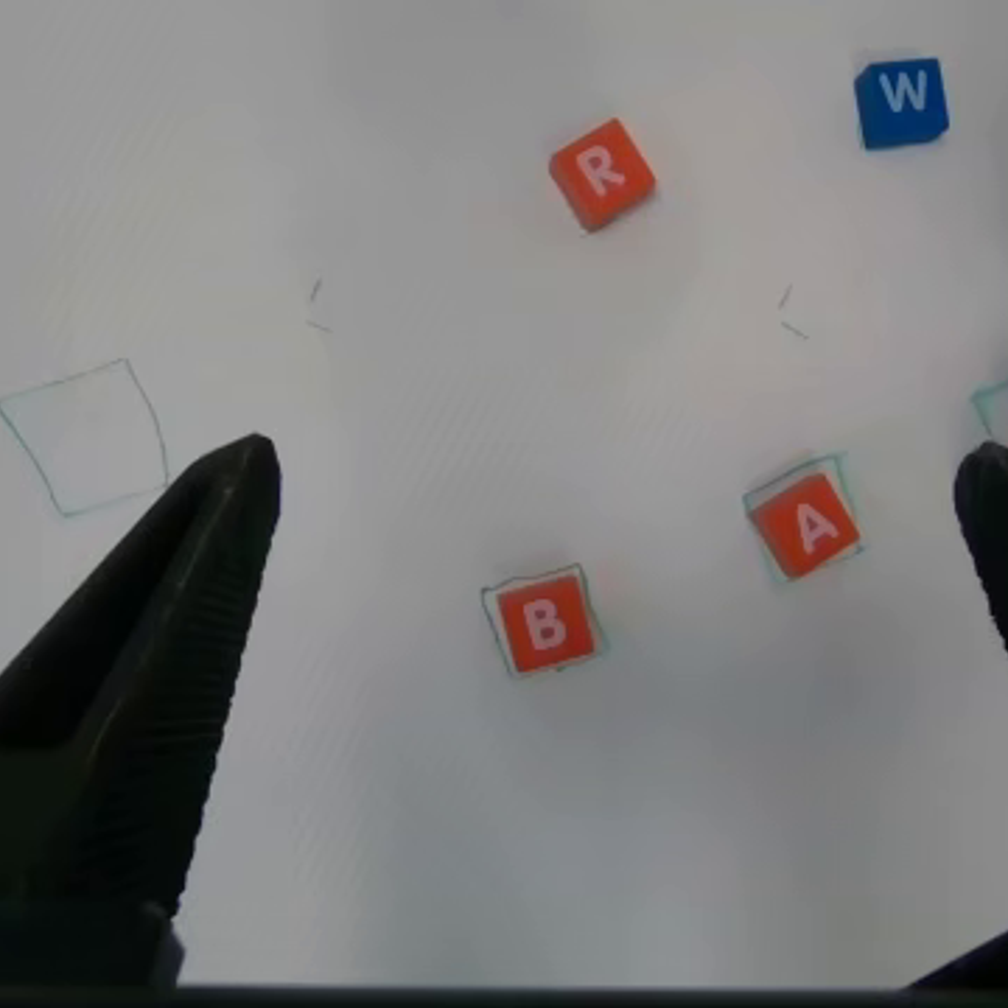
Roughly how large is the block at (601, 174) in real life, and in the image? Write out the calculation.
True size ≈ 3.2 cm
Edge pixels: (567, 197), (638, 152)
Size in pixels = √((638 − 567)² + (197 − 152)²) = 84 px
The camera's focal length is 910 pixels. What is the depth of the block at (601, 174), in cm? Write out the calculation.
Depth = focal length × true size ÷ size in pixels = 910 × 3.2 ÷ 84 = 34.7 cm
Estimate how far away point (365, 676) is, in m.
0.338
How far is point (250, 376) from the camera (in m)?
0.337
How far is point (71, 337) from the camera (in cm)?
33.1
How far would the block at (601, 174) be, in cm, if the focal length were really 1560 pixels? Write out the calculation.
Depth = focal length × true size ÷ size in pixels = 1560 × 3.2 ÷ 84 = 59.4 cm
